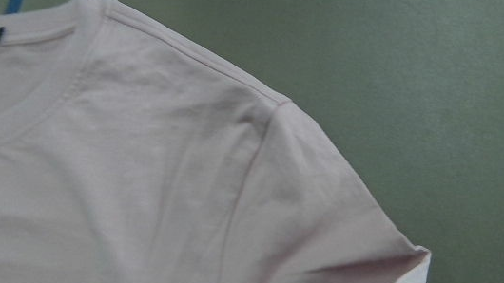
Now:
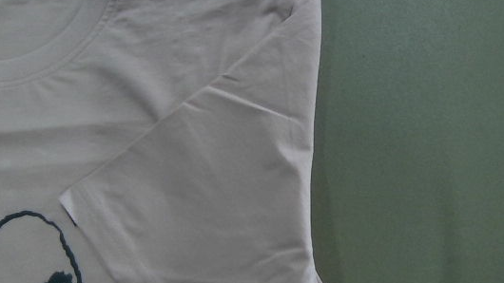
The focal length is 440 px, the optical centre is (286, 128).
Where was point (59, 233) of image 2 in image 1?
out of view
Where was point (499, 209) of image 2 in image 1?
out of view
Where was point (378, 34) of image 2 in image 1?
[366, 169]
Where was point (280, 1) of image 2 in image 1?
[256, 111]
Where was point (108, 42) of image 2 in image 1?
[63, 124]
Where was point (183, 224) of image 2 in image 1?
out of view
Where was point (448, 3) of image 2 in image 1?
[454, 145]
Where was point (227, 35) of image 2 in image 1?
[192, 140]
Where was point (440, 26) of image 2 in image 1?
[441, 172]
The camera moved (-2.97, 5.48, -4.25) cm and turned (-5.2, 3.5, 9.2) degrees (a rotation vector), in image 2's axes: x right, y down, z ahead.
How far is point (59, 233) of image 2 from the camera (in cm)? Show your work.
Same point in image 1: out of view, so can't triangulate
Depth by eye ≈ 27.4 cm
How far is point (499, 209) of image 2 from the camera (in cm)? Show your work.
Same point in image 1: out of view, so can't triangulate
Depth by eye ≈ 25.6 cm
